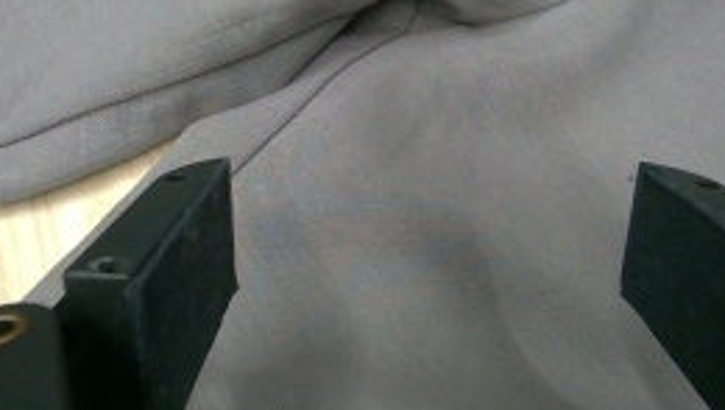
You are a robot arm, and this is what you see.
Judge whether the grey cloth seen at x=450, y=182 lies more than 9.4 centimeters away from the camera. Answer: yes
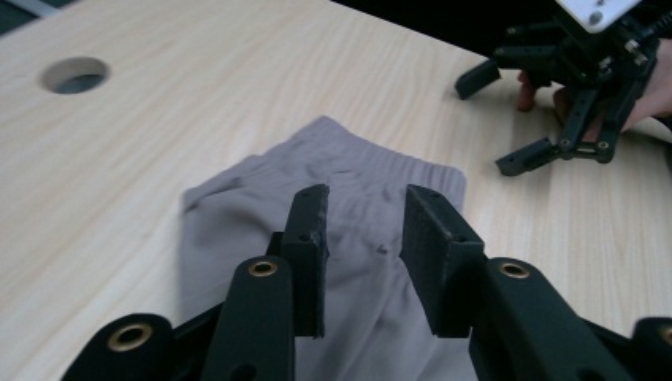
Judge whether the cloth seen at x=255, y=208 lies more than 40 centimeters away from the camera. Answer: no
